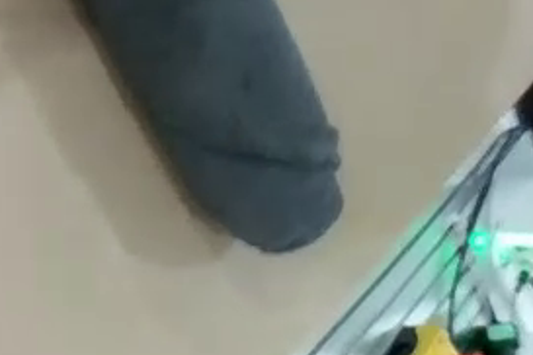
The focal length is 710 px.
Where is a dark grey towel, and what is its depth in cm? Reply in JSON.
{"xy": [178, 2], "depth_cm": 31.7}
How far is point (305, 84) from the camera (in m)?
0.351
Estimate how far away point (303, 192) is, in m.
0.354
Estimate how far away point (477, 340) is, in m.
0.795
